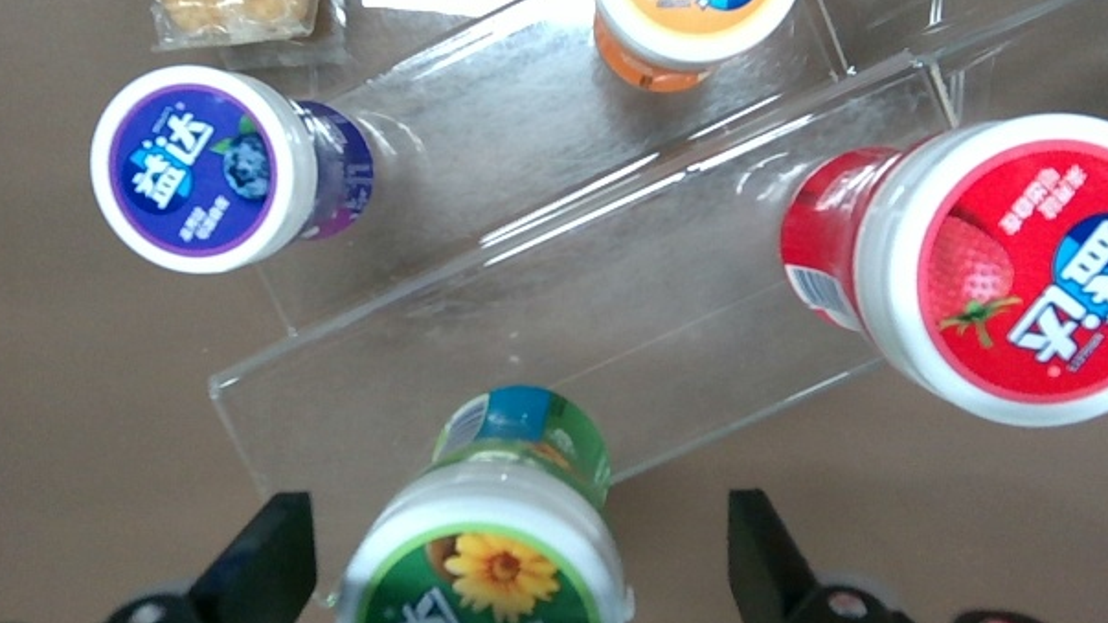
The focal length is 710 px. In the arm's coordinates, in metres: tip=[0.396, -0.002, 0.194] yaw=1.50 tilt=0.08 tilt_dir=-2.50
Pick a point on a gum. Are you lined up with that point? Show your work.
Gum: at (487, 594)
Going straight down, the gripper lands at: (527, 497)
Gap right in the picture ≈ -0.004 m
Gap up in the picture ≈ -0.006 m
Picture right, in the arm's axes = (cos(yaw), sin(yaw)) = (cos(1.50), sin(1.50)) = (0.071, 0.997)
Picture up, in the arm's axes = (-sin(yaw), cos(yaw)) = (-0.997, 0.071)
Move = gap right × picture right + gap up × picture up = -0.004 × (0.071, 0.997) + (-0.006) × (-0.997, 0.071) = (0.006, -0.004) m
Target = tip + move = (0.396, -0.002) + (0.006, -0.004) = (0.402, -0.006) m
Length of the move = √(0.006² + (-0.004)²) = 0.007 m
Lined up (within 0.02 m)? 0.007 < 0.02, so yes
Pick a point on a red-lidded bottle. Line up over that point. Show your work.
Red-lidded bottle: at (1004, 274)
Going straight down, the gripper lands at: (527, 497)
Gap right in the picture ≈ 0.087 m
Gap up in the picture ≈ 0.050 m
Picture right, in the arm's axes = (cos(yaw), sin(yaw)) = (cos(1.50), sin(1.50)) = (0.071, 0.997)
Picture up, in the arm's axes = (-sin(yaw), cos(yaw)) = (-0.997, 0.071)
Move = gap right × picture right + gap up × picture up = 0.087 × (0.071, 0.997) + 0.050 × (-0.997, 0.071) = (-0.044, 0.090) m
Target = tip + move = (0.396, -0.002) + (-0.044, 0.090) = (0.352, 0.088) m
Length of the move = √((-0.044)² + 0.090²) = 0.100 m
Already lined up (within 0.02 m)? 0.100 ≥ 0.02, so no
